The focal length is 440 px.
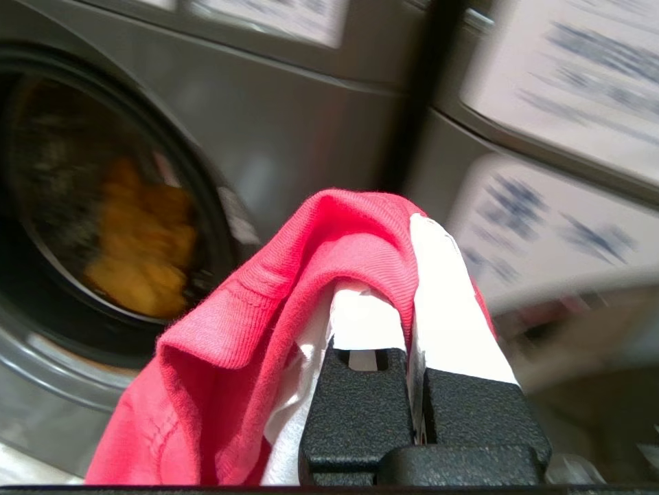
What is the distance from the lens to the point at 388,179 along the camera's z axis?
16.29 inches

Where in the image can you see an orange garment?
(139, 254)

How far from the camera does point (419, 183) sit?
397 millimetres

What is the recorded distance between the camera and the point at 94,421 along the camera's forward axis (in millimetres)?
731

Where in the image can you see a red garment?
[248, 322]

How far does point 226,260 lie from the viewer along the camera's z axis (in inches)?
18.96

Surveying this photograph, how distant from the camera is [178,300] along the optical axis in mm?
844
